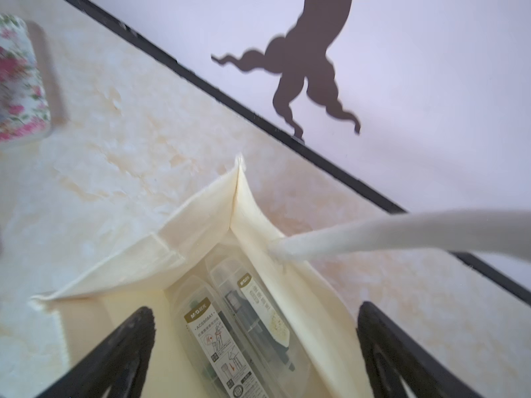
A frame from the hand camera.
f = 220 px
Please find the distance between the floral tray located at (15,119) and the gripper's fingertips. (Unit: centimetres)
36.5 centimetres.
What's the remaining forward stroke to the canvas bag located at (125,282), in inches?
1.2 inches.
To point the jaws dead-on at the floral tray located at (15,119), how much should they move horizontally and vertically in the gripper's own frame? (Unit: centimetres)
Left by 29.4 centimetres and up by 4.0 centimetres.
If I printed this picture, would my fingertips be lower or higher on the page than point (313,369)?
Higher.
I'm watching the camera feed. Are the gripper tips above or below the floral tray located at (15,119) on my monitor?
Below.
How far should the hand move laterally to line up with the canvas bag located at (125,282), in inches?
Left by 3.0 inches.
